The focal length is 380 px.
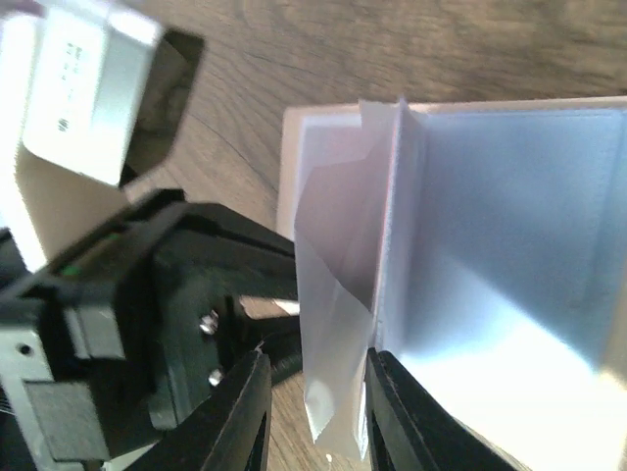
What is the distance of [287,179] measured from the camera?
0.21m

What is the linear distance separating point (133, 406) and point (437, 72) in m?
0.14

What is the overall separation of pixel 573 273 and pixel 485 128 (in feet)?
0.16

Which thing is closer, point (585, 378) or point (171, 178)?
point (585, 378)

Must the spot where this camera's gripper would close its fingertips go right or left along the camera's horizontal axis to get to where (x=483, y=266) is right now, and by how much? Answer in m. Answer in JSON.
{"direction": "right", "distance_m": 0.053}

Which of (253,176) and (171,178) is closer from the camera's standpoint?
(253,176)

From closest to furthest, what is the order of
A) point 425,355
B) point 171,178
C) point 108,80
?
point 108,80, point 425,355, point 171,178

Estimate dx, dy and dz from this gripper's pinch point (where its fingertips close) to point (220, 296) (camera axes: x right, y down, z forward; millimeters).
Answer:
(-30, -15, 26)

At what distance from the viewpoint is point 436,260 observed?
0.13 m

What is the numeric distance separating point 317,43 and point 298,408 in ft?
0.62

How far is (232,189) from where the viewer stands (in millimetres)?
257

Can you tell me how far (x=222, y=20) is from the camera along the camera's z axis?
0.837 ft

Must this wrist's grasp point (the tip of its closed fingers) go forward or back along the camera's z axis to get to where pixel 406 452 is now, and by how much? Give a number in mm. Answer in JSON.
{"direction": "back", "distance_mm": 35}

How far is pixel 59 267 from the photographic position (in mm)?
97

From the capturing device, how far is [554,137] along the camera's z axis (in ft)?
0.34

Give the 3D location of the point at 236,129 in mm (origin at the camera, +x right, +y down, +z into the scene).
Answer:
(-49, -69, 247)

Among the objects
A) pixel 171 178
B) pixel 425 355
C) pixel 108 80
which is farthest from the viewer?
pixel 171 178

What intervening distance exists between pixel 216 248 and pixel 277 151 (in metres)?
0.11

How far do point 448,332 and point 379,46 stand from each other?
11.2 cm

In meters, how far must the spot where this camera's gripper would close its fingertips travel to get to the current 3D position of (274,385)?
0.04

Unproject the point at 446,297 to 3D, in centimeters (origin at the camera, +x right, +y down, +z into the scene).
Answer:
(4.6, 2.1, 12.9)

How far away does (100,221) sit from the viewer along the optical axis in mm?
123

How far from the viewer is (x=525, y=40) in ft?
0.36

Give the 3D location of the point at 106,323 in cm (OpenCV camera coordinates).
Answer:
(-4.7, 2.0, 8.8)

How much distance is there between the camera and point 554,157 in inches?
4.09

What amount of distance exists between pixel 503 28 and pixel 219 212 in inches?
4.26
